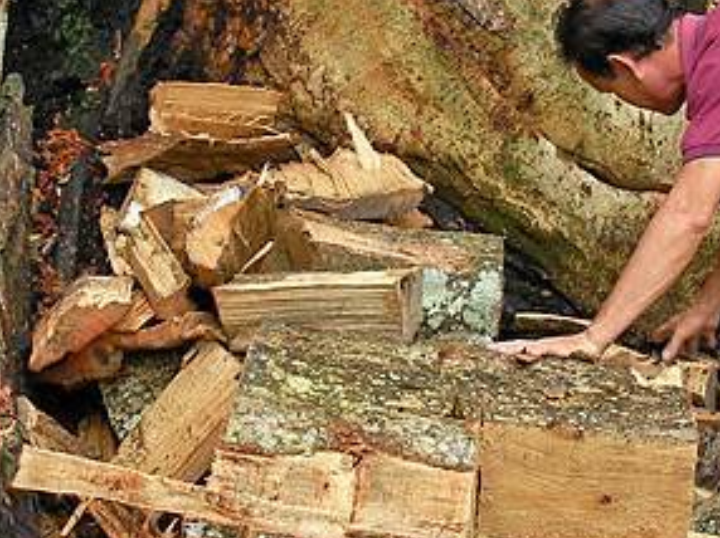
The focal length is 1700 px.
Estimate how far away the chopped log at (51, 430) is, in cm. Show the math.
Endpoints: (16, 401), (81, 453)
Actual span ≈ 18.0 cm
Span in the image = √((81 - 16)² + (453 - 401)²) = 83 px
Depth = focal length × actual span / span in the image = 1700 × 18.0 / 83 = 368.7 cm
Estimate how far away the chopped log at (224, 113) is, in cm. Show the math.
Endpoints: (149, 106), (283, 114)
Actual span ≈ 34.4 cm
Span in the image = √((283 - 149)² + (114 - 106)²) = 134 px
Depth = focal length × actual span / span in the image = 1700 × 34.4 / 134 = 436.4 cm
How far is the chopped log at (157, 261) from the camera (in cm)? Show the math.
Endpoints: (132, 226), (184, 314)
Actual span ≈ 22.8 cm
Span in the image = √((184 - 132)² + (314 - 226)²) = 102 px
Depth = focal length × actual span / span in the image = 1700 × 22.8 / 102 = 380.0 cm
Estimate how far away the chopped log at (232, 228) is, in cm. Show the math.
Endpoints: (274, 185), (193, 278)
Actual span ≈ 28.0 cm
Span in the image = √((274 - 193)² + (278 - 185)²) = 123 px
Depth = focal length × actual span / span in the image = 1700 × 28.0 / 123 = 387.0 cm
